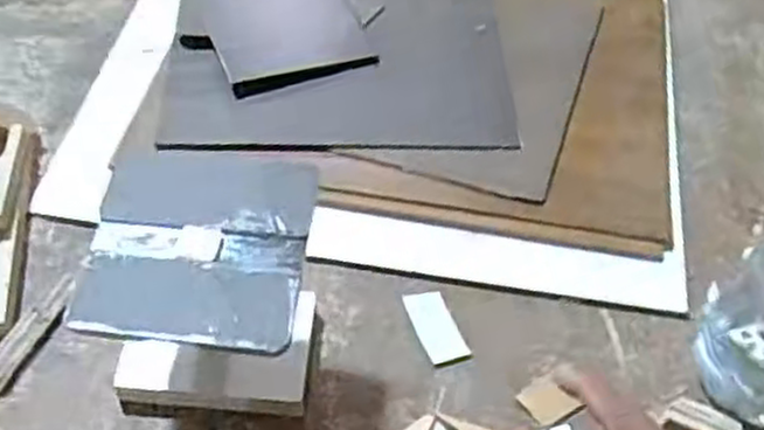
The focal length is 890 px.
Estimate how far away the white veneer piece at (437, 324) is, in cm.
50.9
